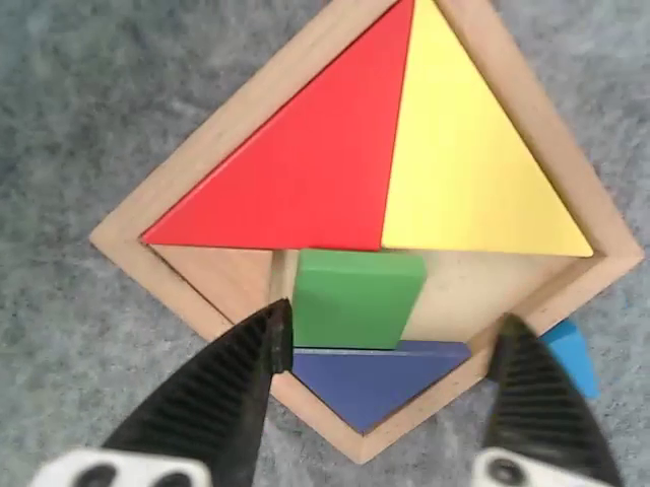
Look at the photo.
For the dark blue triangle near (376, 376) versus the red triangle near (294, 183), the deeper object is the dark blue triangle.
Looking through the camera, the green square near (355, 299) is about fourteen centimetres away.
Relative to the camera, the square wooden tray near (219, 147) sits at a depth of thirteen centimetres.
In terms of distance to the camera, between the point at (421, 144) and the point at (115, 358) the larger belongs to the point at (115, 358).
The camera is separated from the yellow triangle near (463, 171) by fourteen centimetres.
